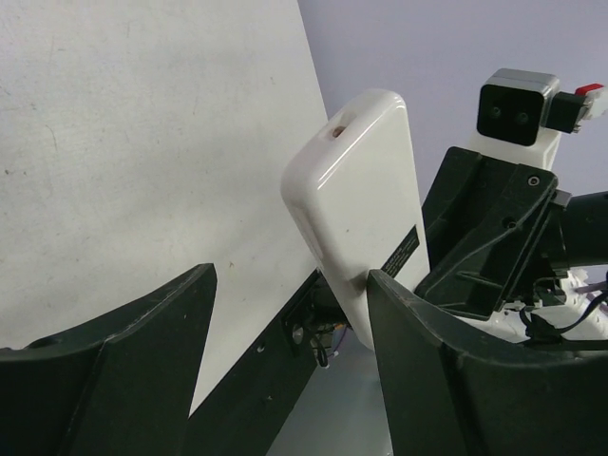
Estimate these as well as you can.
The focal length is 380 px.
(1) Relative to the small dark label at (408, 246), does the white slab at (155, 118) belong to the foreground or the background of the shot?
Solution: the background
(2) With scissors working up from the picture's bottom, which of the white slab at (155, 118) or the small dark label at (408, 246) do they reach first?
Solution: the small dark label
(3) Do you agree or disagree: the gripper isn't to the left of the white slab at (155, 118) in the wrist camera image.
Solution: agree
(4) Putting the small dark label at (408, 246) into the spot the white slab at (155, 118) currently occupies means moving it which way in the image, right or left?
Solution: left
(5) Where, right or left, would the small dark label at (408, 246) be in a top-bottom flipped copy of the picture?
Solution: right
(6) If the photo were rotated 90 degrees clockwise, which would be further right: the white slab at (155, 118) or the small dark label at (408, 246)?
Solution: the white slab
